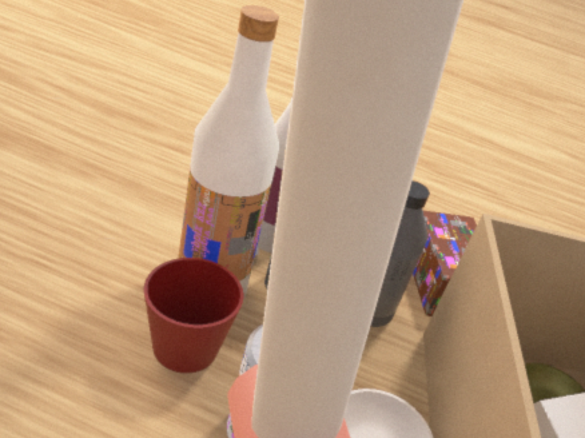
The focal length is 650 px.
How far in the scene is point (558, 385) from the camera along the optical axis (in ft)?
2.183

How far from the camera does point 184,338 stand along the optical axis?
552mm

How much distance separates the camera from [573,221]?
96.0cm

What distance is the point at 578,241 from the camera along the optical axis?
599 millimetres

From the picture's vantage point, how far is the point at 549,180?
1043mm

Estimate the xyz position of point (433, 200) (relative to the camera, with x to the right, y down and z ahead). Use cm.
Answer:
(20.2, -2.6, 92.0)

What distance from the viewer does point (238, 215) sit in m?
0.588

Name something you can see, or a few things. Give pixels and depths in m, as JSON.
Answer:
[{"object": "cup", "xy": [190, 302], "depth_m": 0.628}, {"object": "bottle", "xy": [234, 156], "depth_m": 0.550}]

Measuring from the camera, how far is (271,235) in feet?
2.433

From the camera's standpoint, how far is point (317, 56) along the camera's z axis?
23.5 centimetres

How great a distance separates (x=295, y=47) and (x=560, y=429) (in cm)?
92.4

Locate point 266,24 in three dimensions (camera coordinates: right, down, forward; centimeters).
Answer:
(-2.0, -14.9, 50.4)

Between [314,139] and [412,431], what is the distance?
40.7cm
